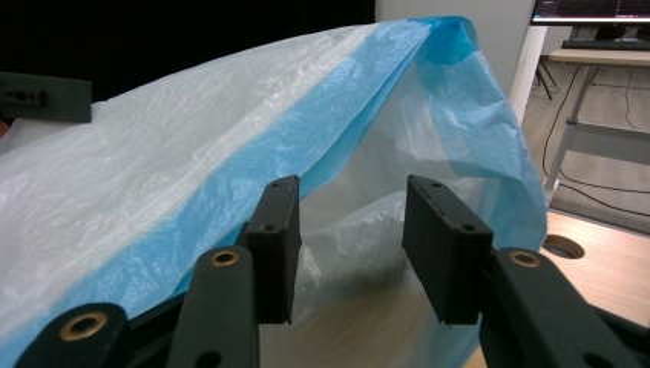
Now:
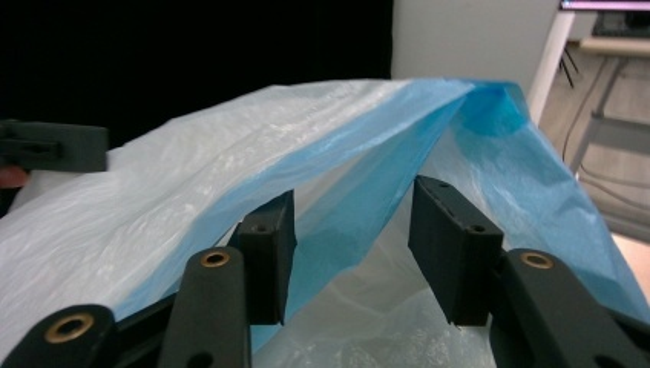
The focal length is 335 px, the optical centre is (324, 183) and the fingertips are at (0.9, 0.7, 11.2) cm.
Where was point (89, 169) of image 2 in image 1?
[73, 119]
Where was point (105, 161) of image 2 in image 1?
[89, 113]
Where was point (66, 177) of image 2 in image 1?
[50, 128]
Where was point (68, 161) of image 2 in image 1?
[51, 111]
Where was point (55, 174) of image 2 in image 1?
[39, 124]
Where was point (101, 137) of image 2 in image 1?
[86, 89]
